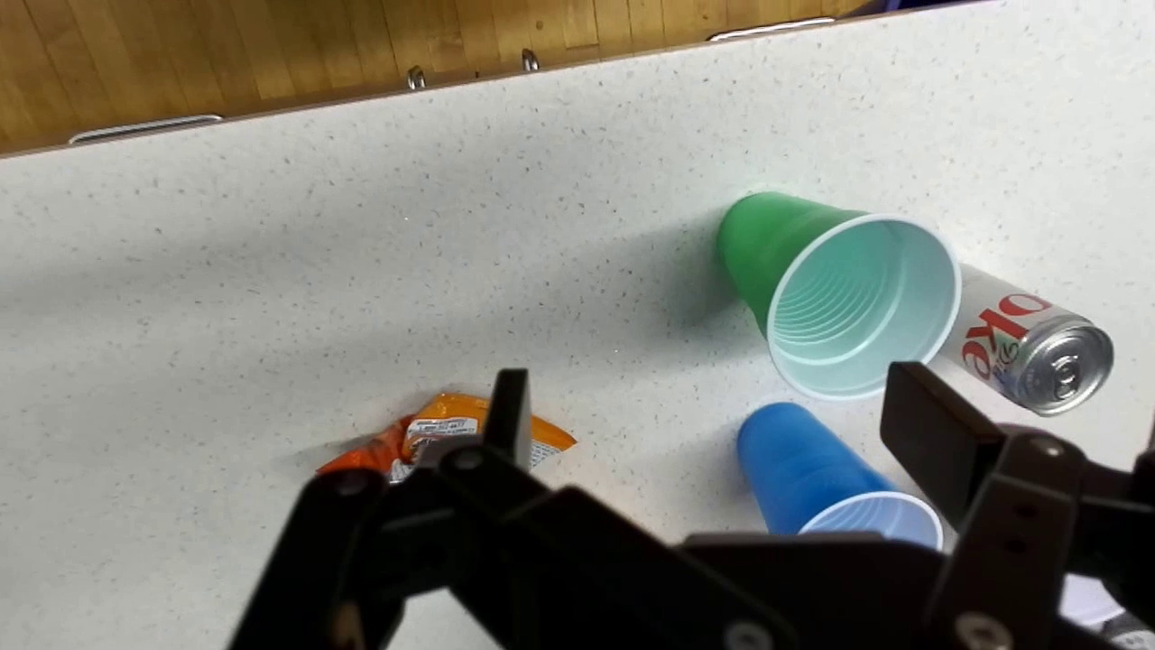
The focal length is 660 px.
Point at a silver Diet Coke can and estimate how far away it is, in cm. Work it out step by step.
Pixel: (1029, 346)
Endpoints: (1001, 393), (1043, 300)
Size in pixels = √((1043 - 1001)² + (393 - 300)²) = 102 px
Physical size ≈ 5.8 cm
Distance = focal length · physical size / size in pixels = 660 · 5.8 / 102 = 37.5 cm
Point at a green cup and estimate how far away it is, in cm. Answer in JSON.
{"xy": [844, 273], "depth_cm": 36.9}
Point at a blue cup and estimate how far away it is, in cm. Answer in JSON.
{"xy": [819, 490], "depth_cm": 35.8}
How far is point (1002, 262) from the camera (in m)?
0.43
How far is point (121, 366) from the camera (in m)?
0.38
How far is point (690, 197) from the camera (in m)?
0.39
